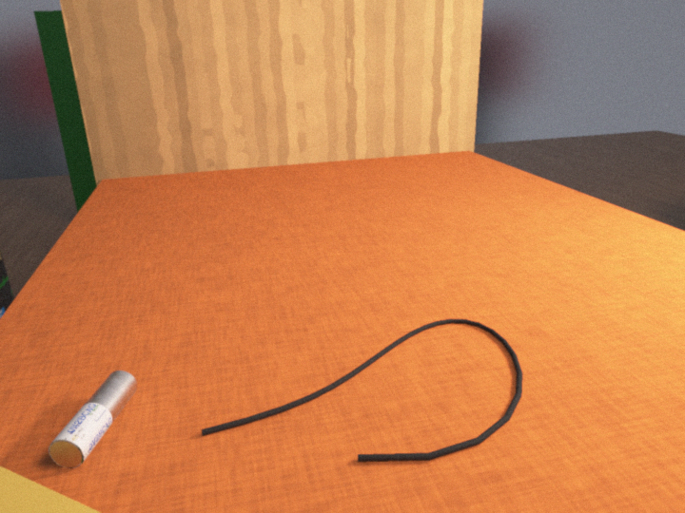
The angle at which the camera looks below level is 22 degrees.
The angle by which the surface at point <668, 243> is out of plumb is 90 degrees.
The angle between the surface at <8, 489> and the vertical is 90 degrees.
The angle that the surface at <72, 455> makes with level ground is 90 degrees.
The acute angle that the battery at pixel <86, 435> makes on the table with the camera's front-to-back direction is 6 degrees.
